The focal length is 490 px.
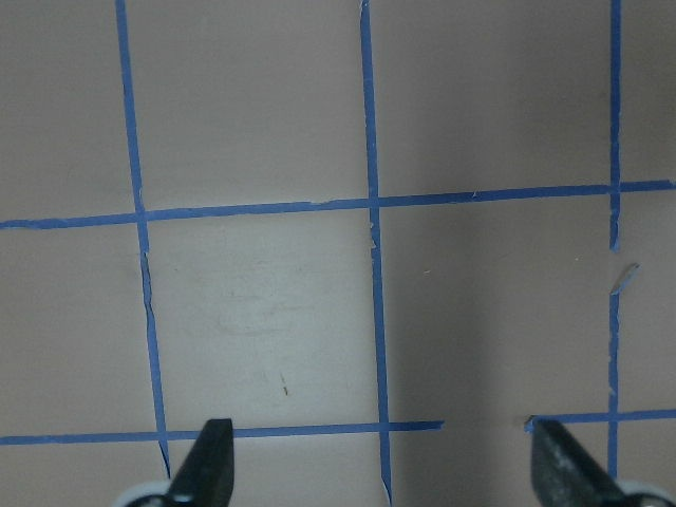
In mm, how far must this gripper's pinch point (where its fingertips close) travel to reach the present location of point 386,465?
403

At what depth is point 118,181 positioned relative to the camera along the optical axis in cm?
49.6

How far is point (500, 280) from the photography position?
0.50 metres

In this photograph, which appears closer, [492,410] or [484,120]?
[484,120]

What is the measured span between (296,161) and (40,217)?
0.27 m

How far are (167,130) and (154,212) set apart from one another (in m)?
0.08

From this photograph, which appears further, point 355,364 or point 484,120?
point 355,364

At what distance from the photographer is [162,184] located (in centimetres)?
49.5

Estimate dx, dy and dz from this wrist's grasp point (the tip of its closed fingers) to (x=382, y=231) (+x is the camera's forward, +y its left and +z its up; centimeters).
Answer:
(33.6, -3.0, 8.1)

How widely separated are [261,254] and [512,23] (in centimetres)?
33.3

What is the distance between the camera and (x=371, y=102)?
0.48m

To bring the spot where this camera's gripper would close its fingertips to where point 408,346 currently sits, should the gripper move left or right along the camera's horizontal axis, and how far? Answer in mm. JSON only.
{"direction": "right", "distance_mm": 58}

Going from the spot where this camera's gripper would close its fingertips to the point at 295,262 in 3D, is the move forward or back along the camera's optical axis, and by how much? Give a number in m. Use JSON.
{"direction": "forward", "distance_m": 0.342}

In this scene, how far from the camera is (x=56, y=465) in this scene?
534 millimetres

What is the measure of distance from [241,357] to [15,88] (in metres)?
0.35

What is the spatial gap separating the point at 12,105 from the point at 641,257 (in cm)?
65.3

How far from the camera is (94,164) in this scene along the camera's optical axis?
0.49 metres

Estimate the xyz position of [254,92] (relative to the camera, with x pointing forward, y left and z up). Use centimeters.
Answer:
(48.2, 8.5, 16.0)

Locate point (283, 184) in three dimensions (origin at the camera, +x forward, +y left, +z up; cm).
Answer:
(49.3, 5.8, 7.2)

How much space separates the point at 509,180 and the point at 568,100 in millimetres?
94

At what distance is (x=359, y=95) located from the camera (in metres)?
0.48

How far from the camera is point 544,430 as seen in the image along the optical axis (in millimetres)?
136

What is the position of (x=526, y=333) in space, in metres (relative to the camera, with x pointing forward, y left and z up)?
(0.506, -0.192, -0.080)

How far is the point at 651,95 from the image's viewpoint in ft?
1.56
